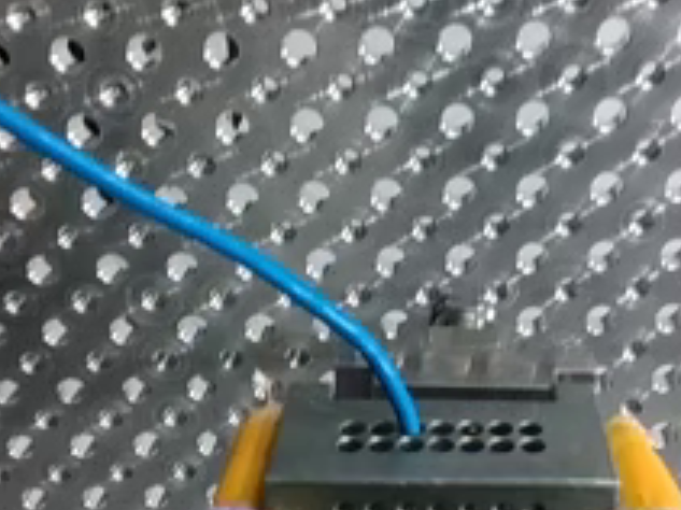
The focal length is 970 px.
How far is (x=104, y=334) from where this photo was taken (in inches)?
11.36

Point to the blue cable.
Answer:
[114, 185]

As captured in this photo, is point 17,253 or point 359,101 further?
point 17,253

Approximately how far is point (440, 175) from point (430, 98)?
21mm

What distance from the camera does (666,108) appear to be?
0.800 feet

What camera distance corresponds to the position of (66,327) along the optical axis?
0.29m

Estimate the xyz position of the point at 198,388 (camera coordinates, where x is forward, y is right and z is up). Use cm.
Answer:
(29.5, -4.2, -4.0)

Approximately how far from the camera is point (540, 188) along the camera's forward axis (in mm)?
257

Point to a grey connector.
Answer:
(440, 463)

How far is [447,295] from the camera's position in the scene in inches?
10.69

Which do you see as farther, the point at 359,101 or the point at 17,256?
the point at 17,256

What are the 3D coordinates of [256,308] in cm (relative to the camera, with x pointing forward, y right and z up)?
(27.9, -2.4, -1.5)

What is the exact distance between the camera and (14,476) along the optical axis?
31.2 cm

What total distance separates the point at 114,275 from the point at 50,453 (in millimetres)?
66

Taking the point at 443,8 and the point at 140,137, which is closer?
the point at 443,8

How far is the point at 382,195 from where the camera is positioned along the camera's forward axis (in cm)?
26.5

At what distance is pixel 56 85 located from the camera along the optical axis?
26.1 cm
